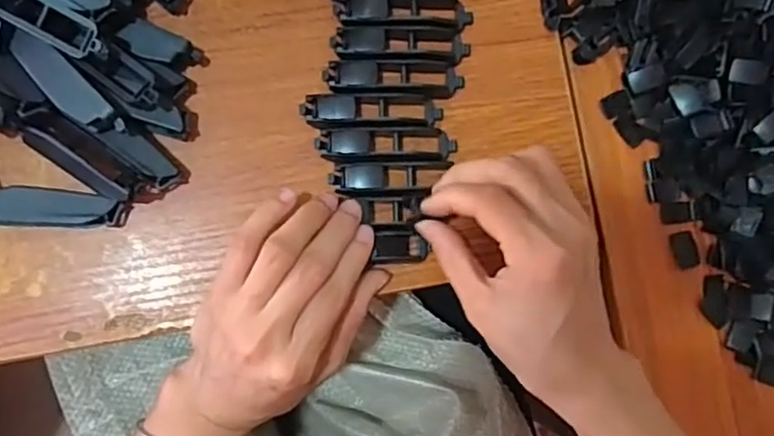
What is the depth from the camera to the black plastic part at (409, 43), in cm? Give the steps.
Edges: (330, 40), (469, 48)
True span across the view ≈ 7.7 cm
Span in the image = √((469 − 330)² + (48 − 40)²) = 139 px
Focal length ≈ 630 px
Depth = focal length × true span / span in the image = 630 × 7.7 / 139 = 34.9 cm
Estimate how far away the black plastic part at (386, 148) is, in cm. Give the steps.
Edges: (315, 146), (455, 144)
True span across the view ≈ 7.7 cm
Span in the image = √((455 − 315)² + (146 − 144)²) = 140 px
Depth = focal length × true span / span in the image = 630 × 7.7 / 140 = 34.6 cm
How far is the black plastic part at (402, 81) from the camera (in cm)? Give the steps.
Edges: (323, 74), (464, 83)
True span across the view ≈ 7.8 cm
Span in the image = √((464 − 323)² + (83 − 74)²) = 141 px
Depth = focal length × true span / span in the image = 630 × 7.8 / 141 = 34.9 cm
